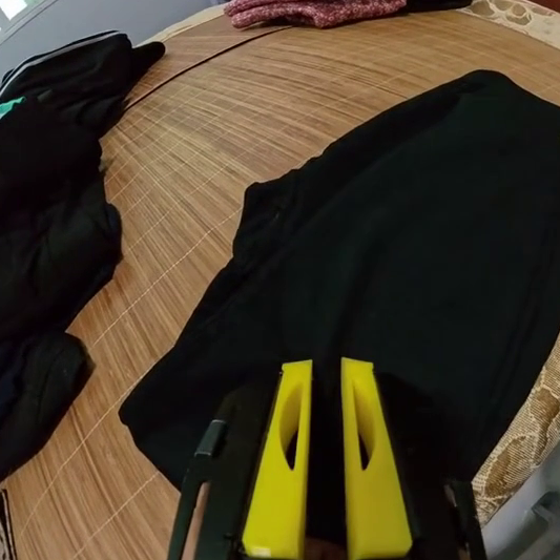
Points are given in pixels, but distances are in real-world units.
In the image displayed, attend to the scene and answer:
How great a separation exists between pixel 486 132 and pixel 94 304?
0.445 meters

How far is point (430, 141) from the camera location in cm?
25.9

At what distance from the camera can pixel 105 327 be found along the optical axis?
0.888ft

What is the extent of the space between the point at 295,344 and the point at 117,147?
19.94 inches

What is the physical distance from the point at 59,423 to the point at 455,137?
19.01 inches

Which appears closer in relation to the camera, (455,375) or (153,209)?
(455,375)

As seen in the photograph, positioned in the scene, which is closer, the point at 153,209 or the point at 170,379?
the point at 170,379

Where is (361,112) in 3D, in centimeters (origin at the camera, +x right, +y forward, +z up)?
(8.9, 33.5, 20.8)

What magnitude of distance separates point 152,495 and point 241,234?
21.8 centimetres

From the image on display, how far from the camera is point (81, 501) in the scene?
7.22 inches

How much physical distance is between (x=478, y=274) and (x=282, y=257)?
141 mm

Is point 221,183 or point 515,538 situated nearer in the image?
point 221,183

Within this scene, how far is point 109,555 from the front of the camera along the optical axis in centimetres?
15.1

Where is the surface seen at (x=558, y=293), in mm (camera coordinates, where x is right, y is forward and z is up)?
(199, 157, 7)

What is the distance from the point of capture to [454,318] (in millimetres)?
168

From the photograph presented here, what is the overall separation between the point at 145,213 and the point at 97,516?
315 mm

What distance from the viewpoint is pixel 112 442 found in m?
0.204

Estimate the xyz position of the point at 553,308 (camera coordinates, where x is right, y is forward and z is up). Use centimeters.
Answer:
(18.9, 15.3, -0.5)

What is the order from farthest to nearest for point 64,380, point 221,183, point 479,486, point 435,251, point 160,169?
point 160,169 → point 221,183 → point 64,380 → point 435,251 → point 479,486

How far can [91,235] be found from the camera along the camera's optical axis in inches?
11.60

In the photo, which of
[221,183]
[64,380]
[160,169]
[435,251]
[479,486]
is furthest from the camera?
[160,169]

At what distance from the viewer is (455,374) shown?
0.491 feet

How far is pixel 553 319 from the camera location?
14.9 cm
